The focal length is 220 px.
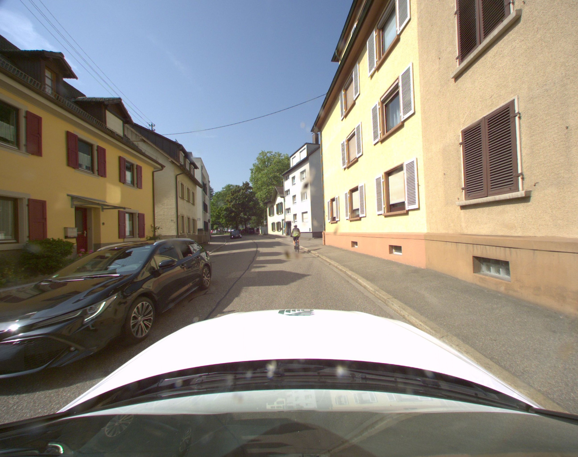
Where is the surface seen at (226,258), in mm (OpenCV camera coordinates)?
(-3950, 1785, 12732)

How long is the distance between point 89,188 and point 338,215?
39.8 ft

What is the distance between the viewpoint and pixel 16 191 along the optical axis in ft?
20.9

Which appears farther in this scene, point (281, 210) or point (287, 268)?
point (281, 210)

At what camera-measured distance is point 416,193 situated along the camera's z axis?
649 centimetres

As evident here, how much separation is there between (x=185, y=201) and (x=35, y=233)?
13.5 m

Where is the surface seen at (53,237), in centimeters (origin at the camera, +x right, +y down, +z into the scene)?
(-820, 36, 741)

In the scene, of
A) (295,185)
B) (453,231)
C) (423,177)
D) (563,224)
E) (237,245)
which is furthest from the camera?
(295,185)

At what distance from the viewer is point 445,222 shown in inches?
213

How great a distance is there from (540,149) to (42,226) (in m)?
12.5

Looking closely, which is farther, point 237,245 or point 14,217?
point 237,245

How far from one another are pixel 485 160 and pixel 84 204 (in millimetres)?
12295

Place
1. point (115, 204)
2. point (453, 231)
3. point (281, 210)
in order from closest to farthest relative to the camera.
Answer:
point (453, 231)
point (115, 204)
point (281, 210)

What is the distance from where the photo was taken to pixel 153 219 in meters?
13.5

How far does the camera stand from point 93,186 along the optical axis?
908 cm

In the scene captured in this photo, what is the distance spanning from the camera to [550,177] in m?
3.13

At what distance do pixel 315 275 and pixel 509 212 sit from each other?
188 inches

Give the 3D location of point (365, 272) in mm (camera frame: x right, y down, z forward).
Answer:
(2217, 1362, 6636)

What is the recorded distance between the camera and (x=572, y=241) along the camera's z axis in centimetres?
285

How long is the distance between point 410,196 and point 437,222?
1299 mm

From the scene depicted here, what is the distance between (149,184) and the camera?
13.3 metres

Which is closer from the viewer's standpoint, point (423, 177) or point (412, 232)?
point (423, 177)

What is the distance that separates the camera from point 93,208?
371 inches
